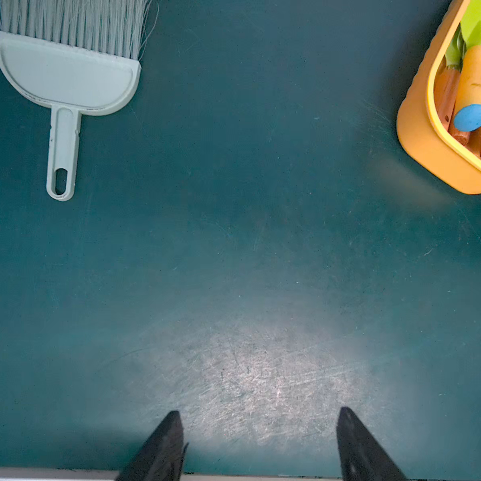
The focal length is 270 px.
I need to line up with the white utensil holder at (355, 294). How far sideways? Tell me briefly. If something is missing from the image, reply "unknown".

unknown

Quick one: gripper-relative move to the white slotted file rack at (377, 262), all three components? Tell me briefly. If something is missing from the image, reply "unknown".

unknown

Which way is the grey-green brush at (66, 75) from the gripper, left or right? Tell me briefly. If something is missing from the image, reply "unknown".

To bring the tool in line with the grey-green brush at (66, 75), nudge it left.

